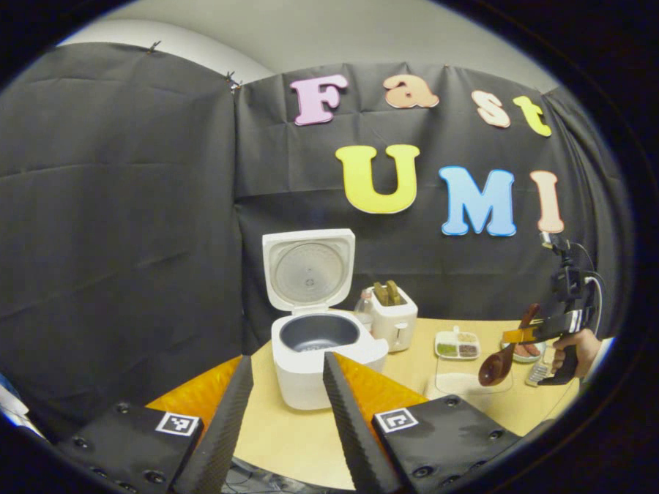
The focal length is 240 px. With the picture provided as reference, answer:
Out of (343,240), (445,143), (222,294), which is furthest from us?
(222,294)

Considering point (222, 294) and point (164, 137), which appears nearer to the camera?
point (164, 137)

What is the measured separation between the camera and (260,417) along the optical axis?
40.6 centimetres

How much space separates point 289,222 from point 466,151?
0.968 m

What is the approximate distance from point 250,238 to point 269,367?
0.789m

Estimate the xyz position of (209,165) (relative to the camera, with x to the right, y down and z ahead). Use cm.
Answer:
(-57.0, -46.6, 97.6)

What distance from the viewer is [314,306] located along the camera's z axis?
0.728 m

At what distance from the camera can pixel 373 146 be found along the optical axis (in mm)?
994

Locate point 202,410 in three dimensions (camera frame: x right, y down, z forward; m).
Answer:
(-0.048, 0.077, 0.063)

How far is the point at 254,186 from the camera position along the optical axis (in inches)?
45.50

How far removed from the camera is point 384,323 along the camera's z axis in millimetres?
699

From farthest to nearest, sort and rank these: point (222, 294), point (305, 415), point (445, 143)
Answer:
point (222, 294) > point (445, 143) > point (305, 415)

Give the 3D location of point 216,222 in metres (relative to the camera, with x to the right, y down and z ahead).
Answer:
(-0.541, -0.142, 1.030)

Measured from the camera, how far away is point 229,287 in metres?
1.101

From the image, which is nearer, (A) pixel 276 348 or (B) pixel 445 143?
(A) pixel 276 348

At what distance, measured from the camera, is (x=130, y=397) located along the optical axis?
45.8cm

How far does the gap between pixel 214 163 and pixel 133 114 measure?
0.524 m

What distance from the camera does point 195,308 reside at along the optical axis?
880mm

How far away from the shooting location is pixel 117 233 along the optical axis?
21.51 inches

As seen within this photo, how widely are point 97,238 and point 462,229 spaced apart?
1.413m

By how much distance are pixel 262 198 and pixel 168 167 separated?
51.8cm

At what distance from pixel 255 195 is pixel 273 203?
0.387ft
